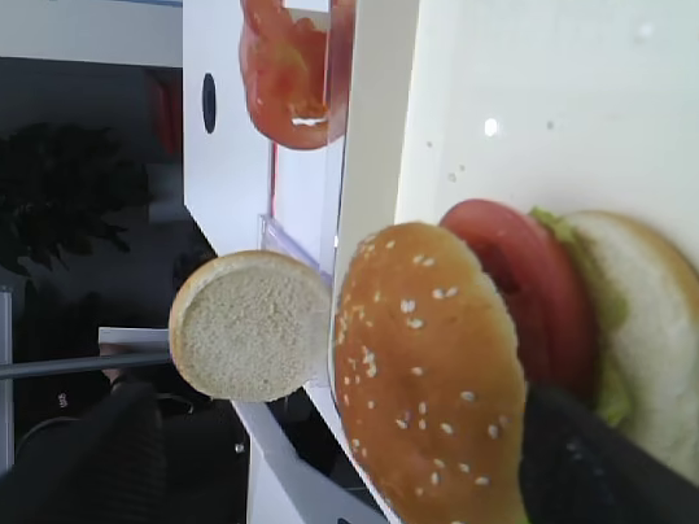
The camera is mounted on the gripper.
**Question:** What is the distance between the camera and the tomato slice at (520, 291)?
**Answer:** The depth is 15.8 centimeters.

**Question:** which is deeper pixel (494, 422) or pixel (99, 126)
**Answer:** Pixel (99, 126) is the more distant one.

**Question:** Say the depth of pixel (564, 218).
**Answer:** Around 17.3 centimeters.

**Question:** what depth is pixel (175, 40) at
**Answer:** Roughly 132.1 centimeters.

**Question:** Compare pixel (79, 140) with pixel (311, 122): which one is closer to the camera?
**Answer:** That would be pixel (311, 122).

